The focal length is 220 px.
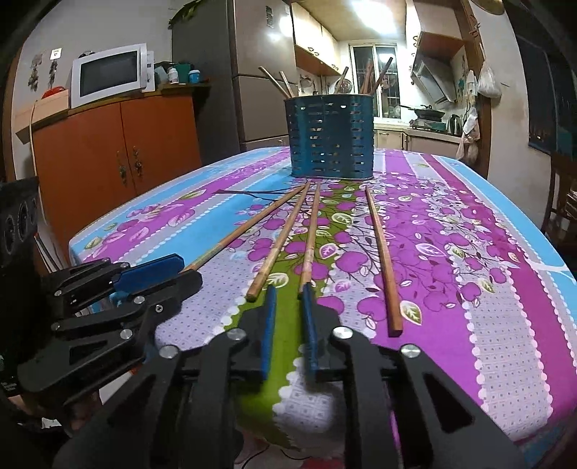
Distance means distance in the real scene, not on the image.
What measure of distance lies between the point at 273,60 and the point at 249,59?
0.21m

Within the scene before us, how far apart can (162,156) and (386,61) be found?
362.0cm

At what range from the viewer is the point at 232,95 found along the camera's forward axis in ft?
2.88

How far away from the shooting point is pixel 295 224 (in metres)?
0.22

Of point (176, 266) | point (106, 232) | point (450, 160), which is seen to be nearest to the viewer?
point (176, 266)

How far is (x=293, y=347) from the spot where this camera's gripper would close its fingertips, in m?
0.03

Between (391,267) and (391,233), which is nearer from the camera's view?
(391,267)

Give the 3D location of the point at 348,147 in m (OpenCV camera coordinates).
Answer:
(0.091, -0.142, 0.315)

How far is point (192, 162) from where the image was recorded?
1014 mm

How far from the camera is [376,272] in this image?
0.15m

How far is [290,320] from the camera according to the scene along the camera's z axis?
0.12 meters

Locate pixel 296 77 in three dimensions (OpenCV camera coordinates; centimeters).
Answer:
(4.4, -106.0, 116.8)

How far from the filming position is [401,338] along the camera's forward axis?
9.7 cm

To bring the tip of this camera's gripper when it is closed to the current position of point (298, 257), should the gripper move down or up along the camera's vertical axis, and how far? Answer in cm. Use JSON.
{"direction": "up", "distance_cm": 2.2}

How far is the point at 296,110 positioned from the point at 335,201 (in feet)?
0.57

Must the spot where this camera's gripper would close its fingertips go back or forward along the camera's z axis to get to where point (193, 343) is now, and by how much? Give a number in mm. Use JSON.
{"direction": "back", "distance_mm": 24}

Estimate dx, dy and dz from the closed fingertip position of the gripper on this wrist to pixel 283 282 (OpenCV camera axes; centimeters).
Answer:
(-0.5, -0.7, 1.8)

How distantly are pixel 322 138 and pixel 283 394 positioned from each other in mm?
336

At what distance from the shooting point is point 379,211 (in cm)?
23.0

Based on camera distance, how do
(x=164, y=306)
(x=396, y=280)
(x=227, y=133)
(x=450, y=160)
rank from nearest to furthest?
(x=164, y=306) < (x=396, y=280) < (x=450, y=160) < (x=227, y=133)

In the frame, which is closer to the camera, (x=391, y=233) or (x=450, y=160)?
(x=391, y=233)

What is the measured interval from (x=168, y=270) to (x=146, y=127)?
93.6 centimetres

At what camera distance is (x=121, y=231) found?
262 mm

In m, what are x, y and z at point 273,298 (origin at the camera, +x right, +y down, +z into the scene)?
(-0.009, 0.031, 0.114)

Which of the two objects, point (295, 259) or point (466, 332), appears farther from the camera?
point (295, 259)

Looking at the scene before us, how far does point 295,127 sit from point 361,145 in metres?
0.11

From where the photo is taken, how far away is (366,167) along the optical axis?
0.33 meters
